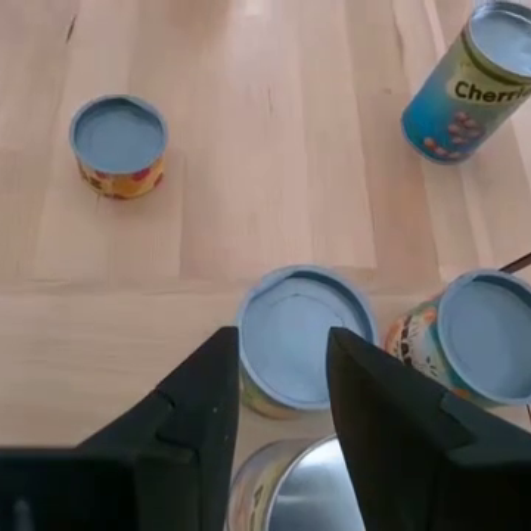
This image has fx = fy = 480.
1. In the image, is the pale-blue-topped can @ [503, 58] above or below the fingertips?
The pale-blue-topped can @ [503, 58] appears above the fingertips in the image.
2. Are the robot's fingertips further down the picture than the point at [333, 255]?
Yes.
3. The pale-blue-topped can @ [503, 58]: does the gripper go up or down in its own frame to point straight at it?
For pointing at the pale-blue-topped can @ [503, 58], the required vertical shift in the gripper frame is up.
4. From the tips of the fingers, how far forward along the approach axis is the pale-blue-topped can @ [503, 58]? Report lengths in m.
The pale-blue-topped can @ [503, 58] is 0.237 m ahead.
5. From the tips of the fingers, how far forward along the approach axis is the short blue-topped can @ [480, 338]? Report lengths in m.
The short blue-topped can @ [480, 338] is 0.101 m ahead.
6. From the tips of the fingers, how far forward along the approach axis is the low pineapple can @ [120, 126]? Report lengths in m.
The low pineapple can @ [120, 126] is 0.241 m ahead.
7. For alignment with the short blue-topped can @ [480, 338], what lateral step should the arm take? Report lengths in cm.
From here, 10.3 cm right.
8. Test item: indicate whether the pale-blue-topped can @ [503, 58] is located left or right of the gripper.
Right, no doubt.
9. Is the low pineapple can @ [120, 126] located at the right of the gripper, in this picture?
No
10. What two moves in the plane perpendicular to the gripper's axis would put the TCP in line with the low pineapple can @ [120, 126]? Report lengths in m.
Aligning the claw with the low pineapple can @ [120, 126] in the gripper's frame takes 0.090 m left and 0.030 m up.
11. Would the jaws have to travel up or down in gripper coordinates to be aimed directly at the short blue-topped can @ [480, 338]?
In gripper coordinates, the vertical direction toward the short blue-topped can @ [480, 338] is down.
